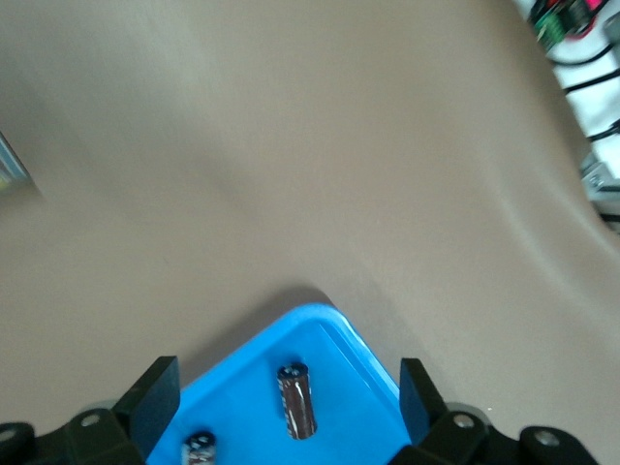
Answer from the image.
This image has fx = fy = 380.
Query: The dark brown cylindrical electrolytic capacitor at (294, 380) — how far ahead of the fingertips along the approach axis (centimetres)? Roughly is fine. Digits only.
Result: 15
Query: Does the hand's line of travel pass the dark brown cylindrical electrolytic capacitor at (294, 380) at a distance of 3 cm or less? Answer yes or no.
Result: No
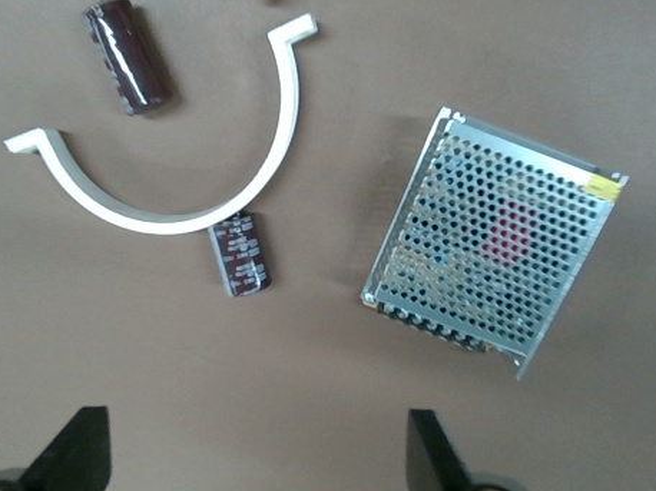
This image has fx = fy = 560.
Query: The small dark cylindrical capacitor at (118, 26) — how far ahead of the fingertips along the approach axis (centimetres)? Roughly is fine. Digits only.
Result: 16
